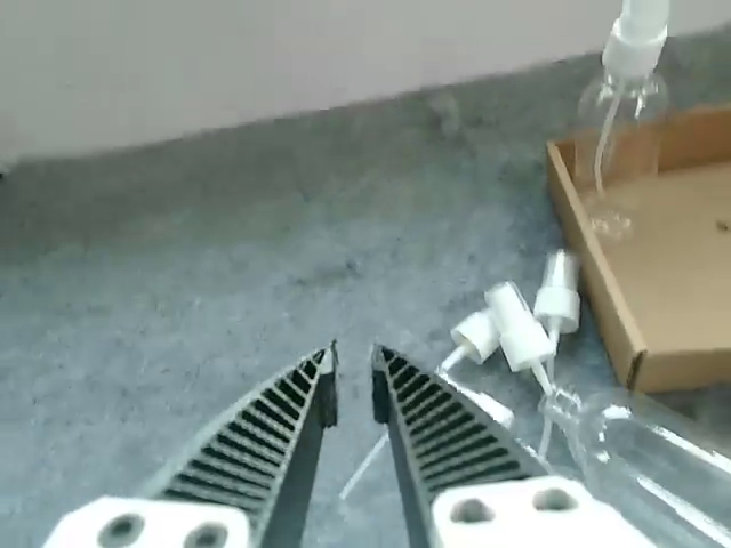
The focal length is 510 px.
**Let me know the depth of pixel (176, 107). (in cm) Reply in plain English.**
Pixel (176, 107) sits 48.0 centimeters from the camera.

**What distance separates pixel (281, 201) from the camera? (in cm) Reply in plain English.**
The camera depth at pixel (281, 201) is 39.7 centimeters.

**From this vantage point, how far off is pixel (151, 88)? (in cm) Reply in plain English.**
Pixel (151, 88) has a depth from the camera of 46.6 centimeters.

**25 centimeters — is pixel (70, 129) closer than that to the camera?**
Nope.

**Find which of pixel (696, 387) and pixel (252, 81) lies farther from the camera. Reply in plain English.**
Between pixel (252, 81) and pixel (696, 387), the one that lies farther from the camera is pixel (252, 81).

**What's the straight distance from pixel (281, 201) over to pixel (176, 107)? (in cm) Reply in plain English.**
distance from pixel (281, 201) to pixel (176, 107) is roughly 16.9 centimeters

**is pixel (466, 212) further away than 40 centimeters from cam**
Nope.

